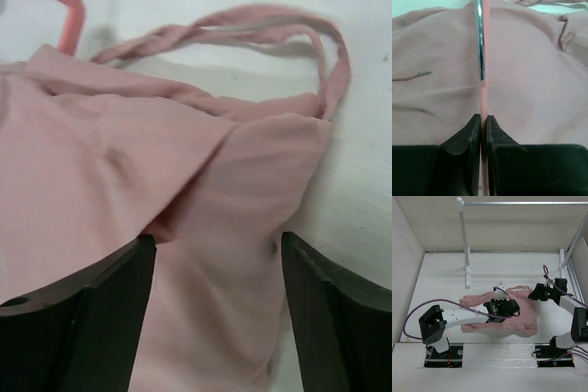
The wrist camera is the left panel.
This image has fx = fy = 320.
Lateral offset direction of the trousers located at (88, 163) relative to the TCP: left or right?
Left.
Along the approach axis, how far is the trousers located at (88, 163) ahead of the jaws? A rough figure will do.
9 cm from the fingertips.
